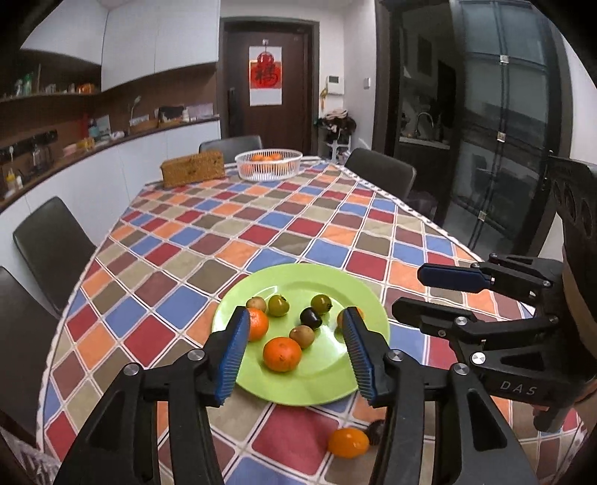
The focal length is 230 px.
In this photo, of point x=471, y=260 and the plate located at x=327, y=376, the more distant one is point x=471, y=260.
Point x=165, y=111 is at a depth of 146 cm.
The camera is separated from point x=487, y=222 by 101 cm.
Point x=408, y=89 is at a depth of 199 cm.
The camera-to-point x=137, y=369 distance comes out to 6 cm.
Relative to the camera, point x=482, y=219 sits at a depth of 104 cm.
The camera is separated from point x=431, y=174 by 214 cm.
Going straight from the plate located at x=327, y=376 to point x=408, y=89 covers 305 cm.
